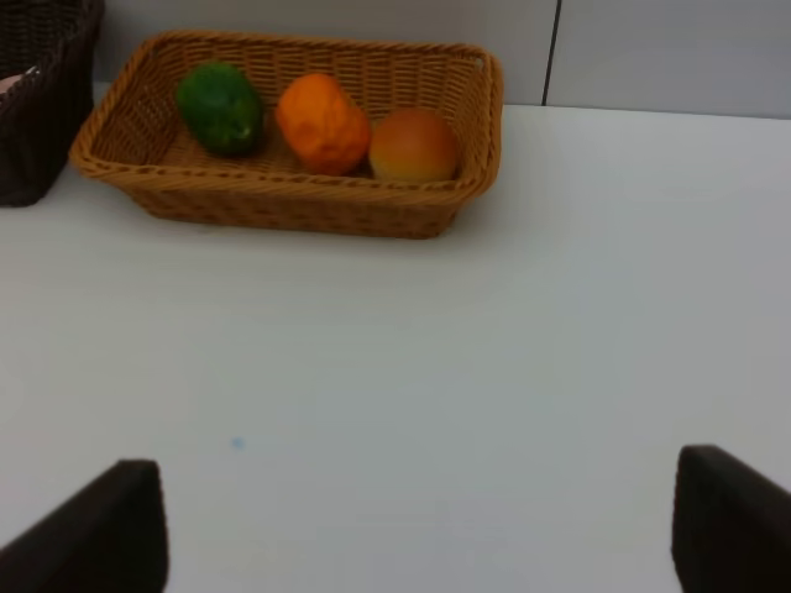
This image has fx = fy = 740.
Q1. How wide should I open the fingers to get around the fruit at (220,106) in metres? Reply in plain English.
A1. Roughly 0.057 metres.

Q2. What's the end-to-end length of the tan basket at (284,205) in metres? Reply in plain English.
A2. Roughly 0.275 metres.

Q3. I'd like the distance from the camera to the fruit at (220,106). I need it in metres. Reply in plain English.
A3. It's about 0.533 metres away.

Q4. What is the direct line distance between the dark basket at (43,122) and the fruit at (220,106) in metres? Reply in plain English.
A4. Around 0.119 metres.

